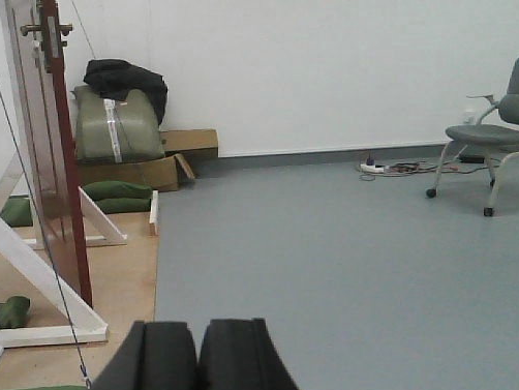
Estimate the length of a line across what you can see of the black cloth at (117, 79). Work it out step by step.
True size ~ 61.6 cm
Opposite edges: (87, 65), (166, 102)
Size in the image = sqrt((166 - 87)**2 + (102 - 65)**2) = 87 px
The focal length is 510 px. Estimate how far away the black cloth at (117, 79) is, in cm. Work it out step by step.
Distance = focal length * true size / size in the image = 510 * 61.6 / 87 = 361.1 cm
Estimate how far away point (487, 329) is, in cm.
180.2
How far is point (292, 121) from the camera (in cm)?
410.9
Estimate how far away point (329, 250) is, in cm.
252.4
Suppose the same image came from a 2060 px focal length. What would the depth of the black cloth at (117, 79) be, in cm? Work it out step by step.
Distance = focal length * true size / size in the image = 2060 * 61.6 / 87 = 1458.6 cm
